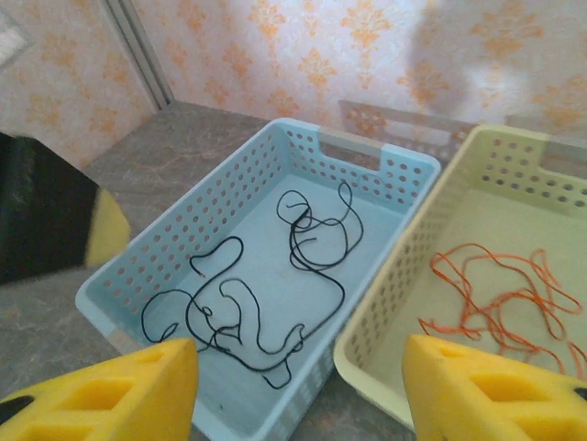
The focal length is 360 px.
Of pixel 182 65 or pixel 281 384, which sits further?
pixel 182 65

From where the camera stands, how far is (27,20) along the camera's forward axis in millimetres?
507

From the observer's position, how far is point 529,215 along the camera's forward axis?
373 mm

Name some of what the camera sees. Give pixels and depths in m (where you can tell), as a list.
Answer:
- black cable (214,336)
- yellow basket (404,303): 0.329 m
- orange-red cable (495,312)
- blue basket (174,248): 0.373 m

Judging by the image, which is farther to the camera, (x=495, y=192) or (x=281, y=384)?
(x=495, y=192)

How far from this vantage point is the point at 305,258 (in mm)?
387

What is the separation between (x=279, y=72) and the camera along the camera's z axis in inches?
20.32

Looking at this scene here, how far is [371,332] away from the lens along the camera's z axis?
278 millimetres

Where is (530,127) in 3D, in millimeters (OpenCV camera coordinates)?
(248, -96, 378)

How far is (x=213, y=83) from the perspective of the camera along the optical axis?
611mm

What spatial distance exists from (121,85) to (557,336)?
0.717 m

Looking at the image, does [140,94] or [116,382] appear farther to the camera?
[140,94]

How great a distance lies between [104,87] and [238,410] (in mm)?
575

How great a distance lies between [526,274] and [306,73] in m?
0.358

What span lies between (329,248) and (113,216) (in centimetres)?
25.7

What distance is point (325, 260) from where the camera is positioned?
15.04 inches

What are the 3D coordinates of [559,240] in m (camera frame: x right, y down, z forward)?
(0.257, 0.022, 0.348)

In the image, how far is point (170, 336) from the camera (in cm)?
35.2
